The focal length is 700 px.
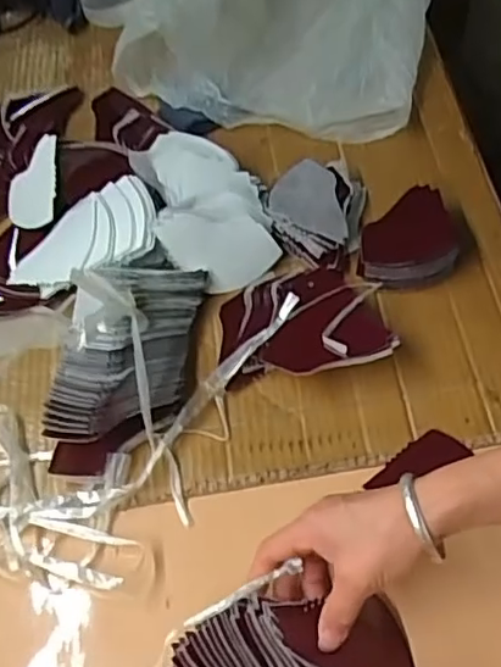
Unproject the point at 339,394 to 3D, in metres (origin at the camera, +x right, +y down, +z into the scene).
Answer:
(0.074, 0.051, 0.577)

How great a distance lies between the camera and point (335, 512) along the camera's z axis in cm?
42.9

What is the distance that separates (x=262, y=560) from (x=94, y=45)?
0.694 metres

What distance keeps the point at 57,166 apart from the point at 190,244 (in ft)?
0.487

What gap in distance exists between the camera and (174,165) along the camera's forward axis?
684 millimetres

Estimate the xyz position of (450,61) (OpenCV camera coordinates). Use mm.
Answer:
(423, -569, 1486)

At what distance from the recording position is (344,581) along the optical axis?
1.377 feet

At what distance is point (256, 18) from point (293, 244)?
0.371m

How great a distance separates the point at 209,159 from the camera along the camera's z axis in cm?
68.6

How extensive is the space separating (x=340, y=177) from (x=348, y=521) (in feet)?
1.229

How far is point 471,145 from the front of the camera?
72.6 cm

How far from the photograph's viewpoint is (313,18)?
0.855 m

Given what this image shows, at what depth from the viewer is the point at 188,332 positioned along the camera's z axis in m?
0.618

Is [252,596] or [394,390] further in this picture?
[394,390]

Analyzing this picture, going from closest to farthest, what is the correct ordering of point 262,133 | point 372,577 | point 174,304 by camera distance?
point 372,577 < point 174,304 < point 262,133

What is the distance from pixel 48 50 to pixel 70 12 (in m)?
0.055

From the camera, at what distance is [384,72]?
78.2 cm

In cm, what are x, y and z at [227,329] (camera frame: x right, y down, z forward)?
(-1.9, -0.2, 62.3)

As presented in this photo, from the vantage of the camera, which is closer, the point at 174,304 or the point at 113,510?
the point at 113,510

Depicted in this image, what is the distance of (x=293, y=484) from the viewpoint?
542mm

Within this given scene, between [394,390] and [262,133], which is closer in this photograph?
[394,390]

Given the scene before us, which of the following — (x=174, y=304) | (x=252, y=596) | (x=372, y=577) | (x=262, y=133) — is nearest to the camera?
(x=372, y=577)

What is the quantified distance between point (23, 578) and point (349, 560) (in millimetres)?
254
